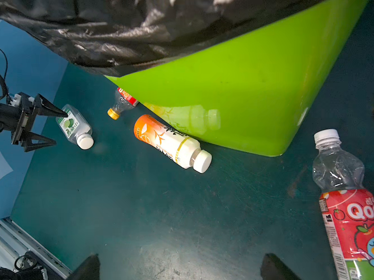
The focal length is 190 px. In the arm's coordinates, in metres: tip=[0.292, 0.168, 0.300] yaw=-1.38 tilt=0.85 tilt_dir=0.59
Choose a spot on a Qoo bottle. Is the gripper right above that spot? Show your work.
Qoo bottle: at (357, 244)
Going straight down, the gripper lands at: (240, 231)
Gap right in the image ≈ 0.144 m
Gap up in the image ≈ -0.009 m
Image right, in the arm's axes = (cos(yaw), sin(yaw)) = (cos(-1.38), sin(-1.38)) = (0.190, -0.982)
Image up, in the arm's axes = (-sin(yaw), cos(yaw)) = (0.982, 0.190)
Move = gap right * image right + gap up * image up = 0.144 * (0.190, -0.982) + (-0.009) * (0.982, 0.190) = (0.019, -0.143) m
Target = tip + move = (0.292, 0.168) + (0.019, -0.143) = (0.311, 0.025) m
Distance to move = sqrt(0.019^2 + (-0.143)^2) = 0.144 m
Lined up (within 0.02 m)? 0.144 >= 0.02, so no
